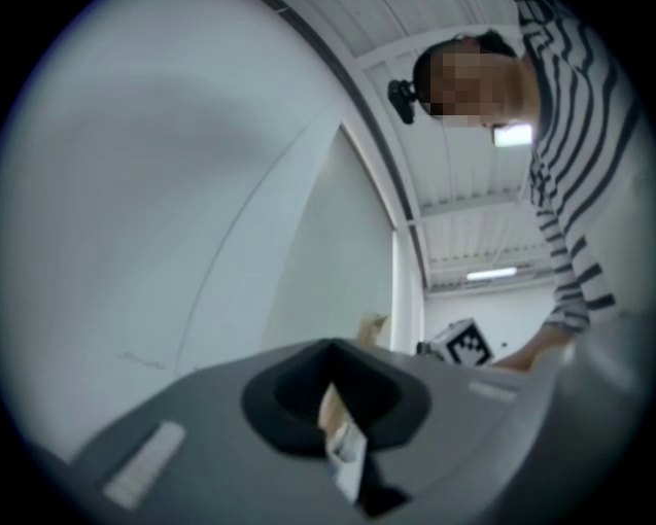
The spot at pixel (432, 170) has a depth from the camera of one hundred thirty-nine centimetres.
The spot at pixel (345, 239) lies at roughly eighty centimetres from the camera.
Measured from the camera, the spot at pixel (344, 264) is seventy-five centimetres away.
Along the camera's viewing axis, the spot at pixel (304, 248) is fifty-two centimetres out.
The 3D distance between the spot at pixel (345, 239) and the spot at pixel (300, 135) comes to fifty-five centimetres.
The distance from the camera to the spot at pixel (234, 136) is eighteen centimetres.
